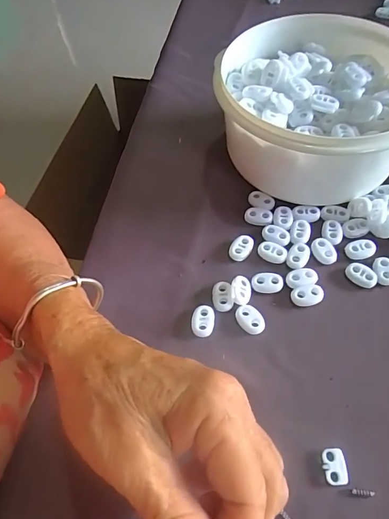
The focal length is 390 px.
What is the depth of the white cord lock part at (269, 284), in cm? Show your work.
Endpoints: (250, 283), (283, 283)
True size: about 2.4 cm
Size in the image = 283 - 250 = 33 px
Depth = focal length * true size / size in the image = 390 * 2.4 / 33 = 28.4 cm
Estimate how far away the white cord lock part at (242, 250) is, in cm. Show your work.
Endpoints: (241, 235), (241, 261)
True size: about 2.0 cm
Size in the image = 261 - 235 = 26 px
Depth = focal length * true size / size in the image = 390 * 2.0 / 26 = 30.0 cm
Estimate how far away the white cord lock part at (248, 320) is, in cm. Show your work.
Endpoints: (250, 305), (250, 334)
True size: about 2.0 cm
Size in the image = 334 - 305 = 29 px
Depth = focal length * true size / size in the image = 390 * 2.0 / 29 = 26.9 cm
